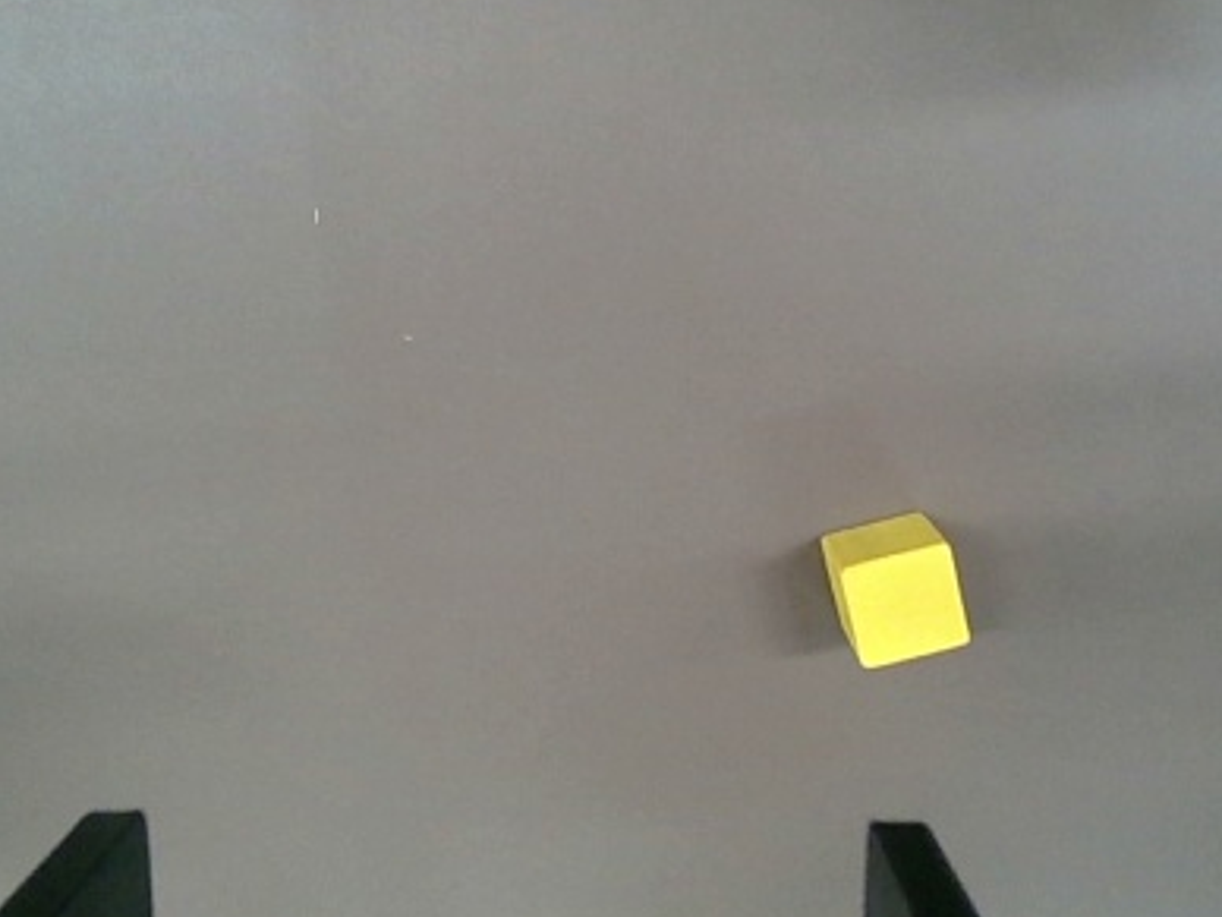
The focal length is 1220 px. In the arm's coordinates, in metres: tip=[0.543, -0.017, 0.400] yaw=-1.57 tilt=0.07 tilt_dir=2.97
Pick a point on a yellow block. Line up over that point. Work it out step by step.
Yellow block: at (899, 587)
Where the gripper would land: (579, 373)
Offset right in the picture ≈ 0.140 m
Offset up in the picture ≈ -0.088 m
Picture right, in the arm's axes = (cos(yaw), sin(yaw)) = (cos(-1.57), sin(-1.57)) = (0.001, -1.000)
Picture up, in the arm's axes = (-sin(yaw), cos(yaw)) = (1.000, 0.001)
Move = offset right × picture right + offset up × picture up = 0.140 × (0.001, -1.000) + (-0.088) × (1.000, 0.001) = (-0.088, -0.140) m
Goal = tip + move = (0.543, -0.017) + (-0.088, -0.140) = (0.455, -0.157) m
Distance to move = √((-0.088)² + (-0.140)²) = 0.165 m
Lined up already (within 0.02 m)? 0.165 ≥ 0.02, so no
